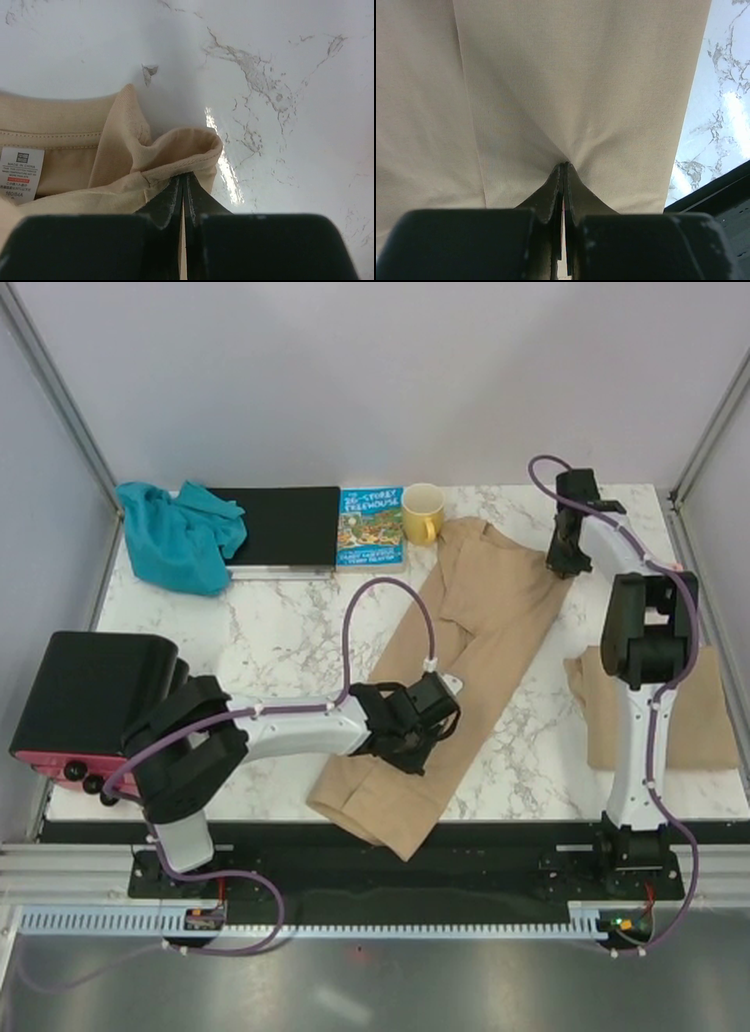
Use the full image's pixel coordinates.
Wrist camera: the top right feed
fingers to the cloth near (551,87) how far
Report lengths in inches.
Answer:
around 2.1 inches
